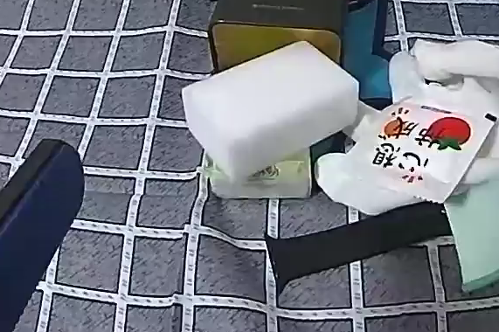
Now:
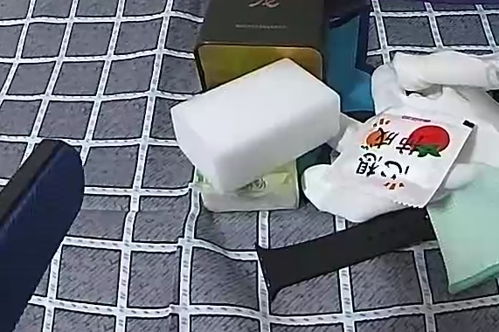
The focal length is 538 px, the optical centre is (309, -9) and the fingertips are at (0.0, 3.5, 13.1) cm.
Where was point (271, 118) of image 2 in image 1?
[286, 103]
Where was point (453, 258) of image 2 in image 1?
[468, 255]
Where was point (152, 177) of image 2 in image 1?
[159, 160]
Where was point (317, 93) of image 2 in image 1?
[334, 78]
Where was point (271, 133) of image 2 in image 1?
[286, 119]
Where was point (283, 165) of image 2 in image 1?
[297, 152]
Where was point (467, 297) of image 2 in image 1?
[481, 296]
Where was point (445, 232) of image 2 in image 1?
[461, 229]
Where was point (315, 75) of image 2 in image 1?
[333, 59]
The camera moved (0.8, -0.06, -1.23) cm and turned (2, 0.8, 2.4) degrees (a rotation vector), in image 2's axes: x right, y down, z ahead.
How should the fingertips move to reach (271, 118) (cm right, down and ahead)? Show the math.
In image 1: (286, 103)
Lens distortion: too large to triangulate
Estimated depth ≈ 27.4 cm
Right of the camera = (x - centre x) × depth / focal length = (271 - 309) × 27.4 / 538 = -1.9 cm
Down from the camera = (y - centre y) × depth / focal length = (118 - (-9)) × 27.4 / 538 = 6.5 cm
From the fingertips = (right, down, depth) - fingertips = (-1.9, 6.5, 27.4) - (0.0, 3.5, 13.1) = (-1.9, 3.0, 14.3) cm
Between the fingers? no
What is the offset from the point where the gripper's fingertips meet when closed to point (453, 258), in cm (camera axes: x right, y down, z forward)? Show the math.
In image 1: (468, 255)
Lens distortion: too large to triangulate
Estimated depth ≈ 24.8 cm
Right of the camera ≈ 7.5 cm
Down from the camera ≈ 13.8 cm
From the fingertips = (right, down, depth) - fingertips = (7.5, 13.8, 24.8) - (0.0, 3.5, 13.1) = (7.5, 10.3, 11.7) cm
Between the fingers? no
